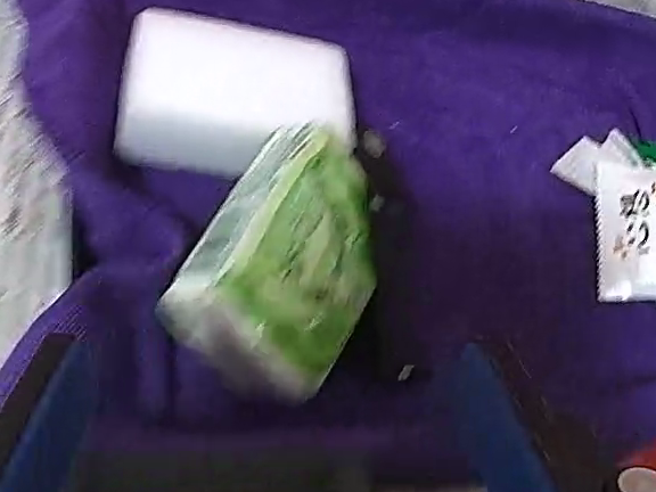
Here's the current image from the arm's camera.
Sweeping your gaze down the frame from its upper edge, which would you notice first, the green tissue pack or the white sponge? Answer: the white sponge
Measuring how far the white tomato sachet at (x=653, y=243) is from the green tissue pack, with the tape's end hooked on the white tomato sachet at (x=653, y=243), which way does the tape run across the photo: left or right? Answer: left
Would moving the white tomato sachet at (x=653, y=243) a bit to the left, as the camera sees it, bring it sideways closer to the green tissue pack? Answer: yes
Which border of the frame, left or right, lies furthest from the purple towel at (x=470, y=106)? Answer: left
